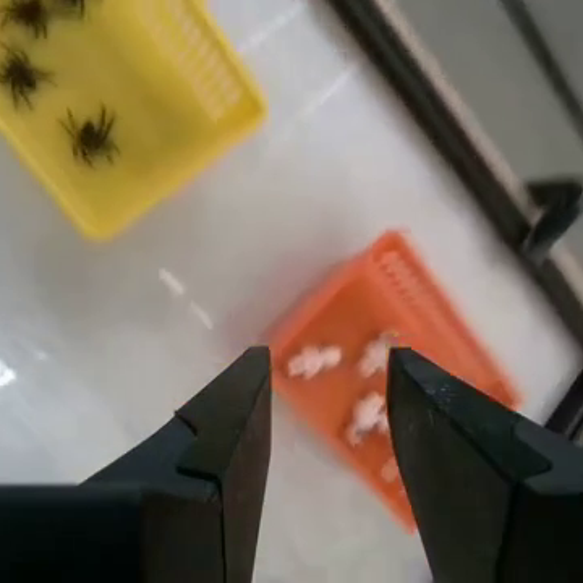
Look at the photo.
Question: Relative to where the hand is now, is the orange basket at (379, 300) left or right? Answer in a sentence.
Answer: I'd say right.

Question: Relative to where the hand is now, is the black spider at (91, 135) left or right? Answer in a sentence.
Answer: I'd say left.

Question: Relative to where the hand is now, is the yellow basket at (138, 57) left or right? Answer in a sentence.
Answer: I'd say left.

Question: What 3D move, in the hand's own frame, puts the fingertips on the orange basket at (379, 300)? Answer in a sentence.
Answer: Move the gripper 50 mm right, 78 mm down and 241 mm forward.

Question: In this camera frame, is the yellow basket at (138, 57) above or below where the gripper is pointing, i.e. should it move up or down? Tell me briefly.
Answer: Looks like up.

